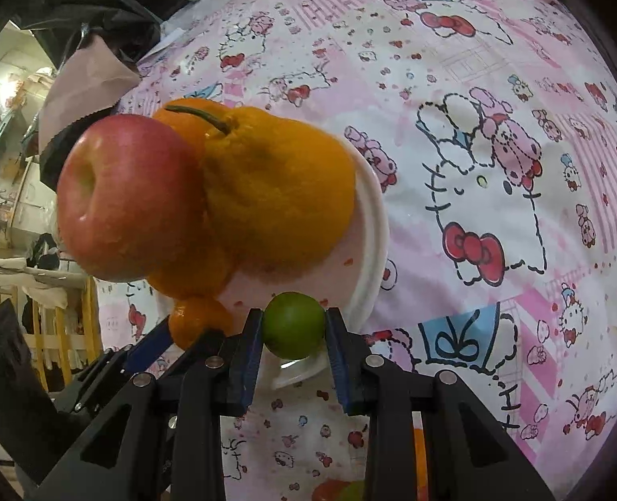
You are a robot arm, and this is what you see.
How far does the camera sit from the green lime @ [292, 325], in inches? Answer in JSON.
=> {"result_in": 4.3}
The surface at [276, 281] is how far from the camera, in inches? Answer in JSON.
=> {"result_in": 6.8}
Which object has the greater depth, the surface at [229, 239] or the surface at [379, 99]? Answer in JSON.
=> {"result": "surface at [379, 99]"}
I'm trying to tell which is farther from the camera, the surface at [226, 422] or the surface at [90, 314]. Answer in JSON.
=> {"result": "surface at [90, 314]"}
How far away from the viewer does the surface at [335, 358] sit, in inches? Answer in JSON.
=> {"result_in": 3.5}
